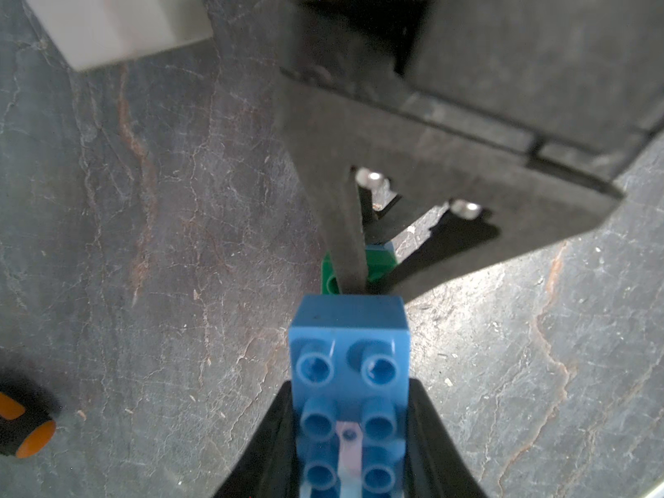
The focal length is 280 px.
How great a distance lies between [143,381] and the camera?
212mm

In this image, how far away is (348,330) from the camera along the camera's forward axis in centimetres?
7.2

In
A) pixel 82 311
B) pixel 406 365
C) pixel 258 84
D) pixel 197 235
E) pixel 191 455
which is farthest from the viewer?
pixel 191 455

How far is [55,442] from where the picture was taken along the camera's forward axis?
0.780ft

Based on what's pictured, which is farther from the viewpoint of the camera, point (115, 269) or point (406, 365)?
point (115, 269)

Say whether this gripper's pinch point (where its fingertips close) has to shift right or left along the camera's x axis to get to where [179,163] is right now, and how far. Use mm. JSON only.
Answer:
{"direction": "left", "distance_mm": 95}

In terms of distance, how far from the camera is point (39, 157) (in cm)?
17.9

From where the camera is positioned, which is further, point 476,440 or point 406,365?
point 476,440

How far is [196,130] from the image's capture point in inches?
6.39

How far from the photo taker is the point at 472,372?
0.18 meters

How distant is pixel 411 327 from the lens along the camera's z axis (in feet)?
0.58

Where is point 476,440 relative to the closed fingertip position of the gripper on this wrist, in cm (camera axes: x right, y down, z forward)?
(9.6, 7.7, 9.5)

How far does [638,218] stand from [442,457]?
0.18 meters

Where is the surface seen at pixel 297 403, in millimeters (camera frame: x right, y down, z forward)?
(-9, 39, 78)

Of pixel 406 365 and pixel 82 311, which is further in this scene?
pixel 82 311

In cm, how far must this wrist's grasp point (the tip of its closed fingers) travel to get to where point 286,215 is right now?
10.4

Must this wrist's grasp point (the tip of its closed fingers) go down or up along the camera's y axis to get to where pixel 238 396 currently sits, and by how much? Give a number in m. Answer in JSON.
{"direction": "down", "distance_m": 0.050}

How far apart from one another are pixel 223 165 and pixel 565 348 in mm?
234

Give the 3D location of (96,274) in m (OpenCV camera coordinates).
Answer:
(-0.156, 0.016, 0.194)

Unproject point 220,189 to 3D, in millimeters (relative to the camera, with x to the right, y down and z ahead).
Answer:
(-66, -33, 169)

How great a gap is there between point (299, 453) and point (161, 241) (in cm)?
15.3

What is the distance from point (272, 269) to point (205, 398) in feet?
0.36

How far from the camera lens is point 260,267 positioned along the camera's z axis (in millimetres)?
179

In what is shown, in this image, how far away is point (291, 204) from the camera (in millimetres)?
166

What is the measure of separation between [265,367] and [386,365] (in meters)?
0.14

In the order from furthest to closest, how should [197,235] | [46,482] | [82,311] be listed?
[46,482]
[82,311]
[197,235]

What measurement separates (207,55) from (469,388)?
24.6cm
